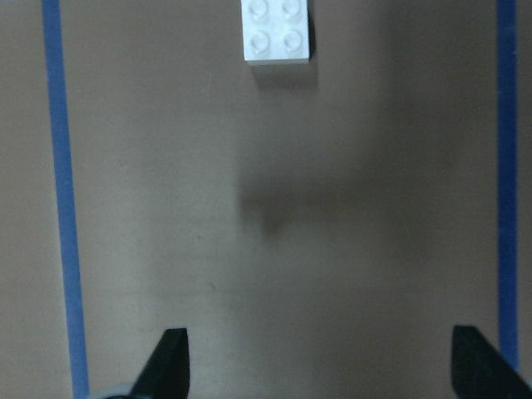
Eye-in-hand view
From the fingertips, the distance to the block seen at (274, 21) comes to 14.3 cm.
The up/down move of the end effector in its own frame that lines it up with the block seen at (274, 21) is 12.6 cm up.
